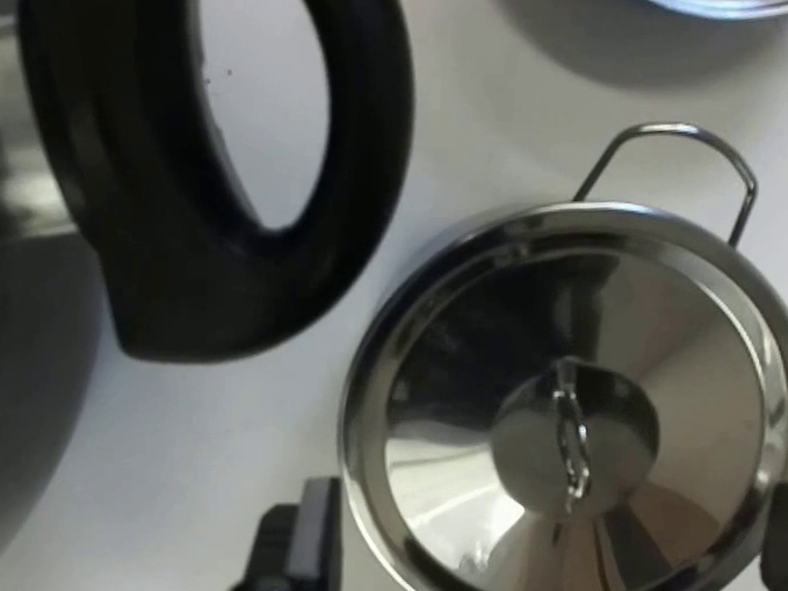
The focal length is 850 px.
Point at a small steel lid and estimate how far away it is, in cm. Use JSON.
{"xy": [575, 413], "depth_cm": 17.9}
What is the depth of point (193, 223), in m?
0.133
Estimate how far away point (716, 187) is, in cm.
22.8
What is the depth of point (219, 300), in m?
0.137
